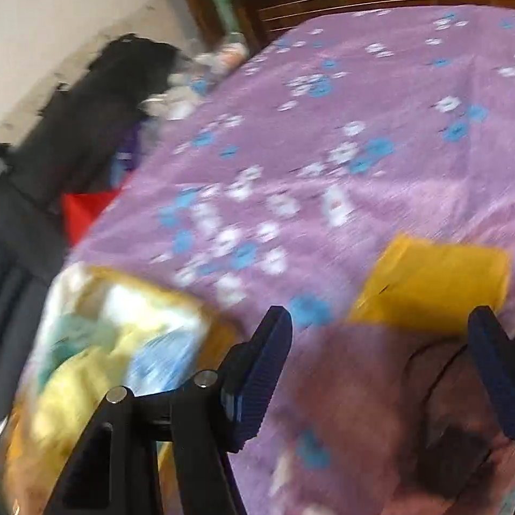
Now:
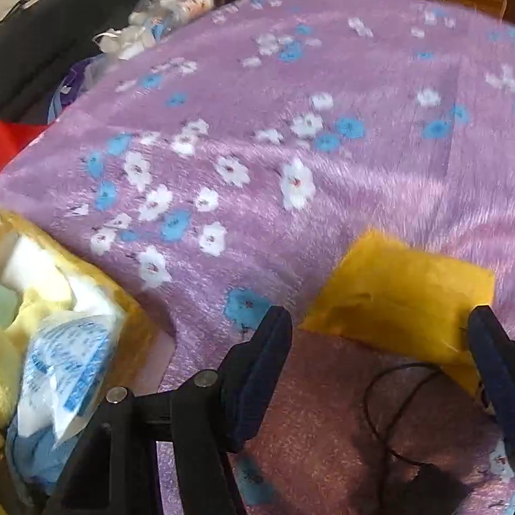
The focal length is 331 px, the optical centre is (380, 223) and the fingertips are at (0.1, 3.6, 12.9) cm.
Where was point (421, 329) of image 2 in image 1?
[448, 311]
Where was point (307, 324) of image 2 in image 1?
[351, 318]
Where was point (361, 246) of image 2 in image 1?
[392, 249]
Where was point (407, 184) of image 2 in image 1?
[427, 189]
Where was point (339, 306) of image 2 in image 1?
[376, 301]
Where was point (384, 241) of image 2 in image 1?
[410, 242]
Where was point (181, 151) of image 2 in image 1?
[239, 196]
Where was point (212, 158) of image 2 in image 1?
[265, 198]
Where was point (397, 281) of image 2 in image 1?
[422, 275]
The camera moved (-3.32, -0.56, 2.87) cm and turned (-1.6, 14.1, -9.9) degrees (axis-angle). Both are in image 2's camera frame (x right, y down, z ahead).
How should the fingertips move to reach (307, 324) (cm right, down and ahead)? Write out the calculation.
Match in image 1: (351, 318)
Lens distortion: small
Corrected for the turn = (351, 318) rotated by (1.6, -14.1, 9.9) degrees = (250, 299)
Shift in x = 250 - 307 = -57 px
Pixels from centre = 250 - 380 = -130 px
Depth = (focal length * move right - pixels from centre * move ahead) / shift = (331 * (-3.32) - (-130) * 2.87) / (-57) = (-1098.92 - (-373.1)) / (-57) = -725.82 / (-57) = 12.7 cm
Right of the camera: about -3.0 cm
Down from the camera: about 4.1 cm
From the fingertips = (right, down, depth) - fingertips = (-3.0, 4.1, 12.7) - (0.1, 3.6, 12.9) = (-3.1, 0.5, -0.2) cm
Would the fingertips close on that exact spot? maybe
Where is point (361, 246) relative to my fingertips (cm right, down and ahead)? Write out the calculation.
Match in image 1: (392, 249)
Lens distortion: small
Corrected for the turn = (392, 249) rotated by (1.6, -14.1, 9.9) degrees = (306, 235)
Shift in x = 306 - 361 = -55 px
Pixels from centre = 306 - 380 = -74 px
Depth = (focal length * move right - pixels from centre * move ahead) / shift = (331 * (-3.32) - (-74) * 2.87) / (-55) = (-1098.92 - (-212.38)) / (-55) = -886.54 / (-55) = 16.1 cm
Right of the camera = (x - centre x) * depth / focal length = (361 - 380) * 16.1 / 331 = -0.9 cm
Down from the camera = (y - centre y) * depth / focal length = (246 - 223) * 16.1 / 331 = 1.1 cm
From the fingertips = (right, down, depth) - fingertips = (-0.9, 1.1, 16.1) - (0.1, 3.6, 12.9) = (-1.0, -2.5, 3.2) cm
Would the fingertips close on that exact spot? no
